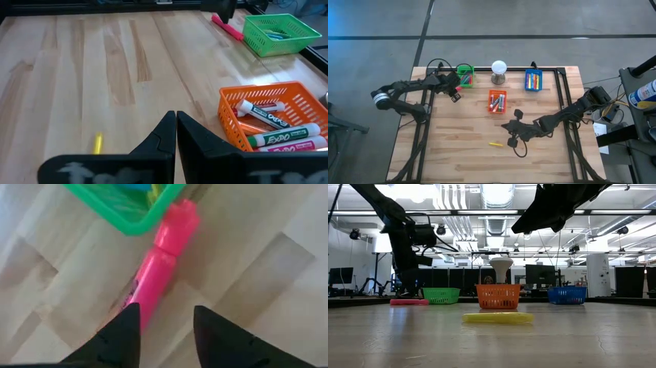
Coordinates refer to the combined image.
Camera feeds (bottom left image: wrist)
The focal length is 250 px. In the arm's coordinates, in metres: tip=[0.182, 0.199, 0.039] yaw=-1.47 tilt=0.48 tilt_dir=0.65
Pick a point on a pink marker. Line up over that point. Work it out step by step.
Pink marker: pixel (162, 260)
Spot straight below the gripper: (178, 309)
Offset right in the picture ≈ -0.005 m
Offset up in the picture ≈ 0.026 m
Picture right, in the arm's axes = (cos(yaw), sin(yaw)) = (cos(-1.47), sin(-1.47)) = (0.101, -0.995)
Picture up, in the arm's axes = (-sin(yaw), cos(yaw)) = (0.995, 0.101)
Move = offset right × picture right + offset up × picture up = -0.005 × (0.101, -0.995) + 0.026 × (0.995, 0.101) = (0.025, 0.008) m
New position = tip + move = (0.182, 0.199) + (0.025, 0.008) = (0.207, 0.207) m
Length of the move = √(0.025² + 0.008²) = 0.026 m
Lined up to begin with (within 0.02 m)? 0.026 ≥ 0.02, so no
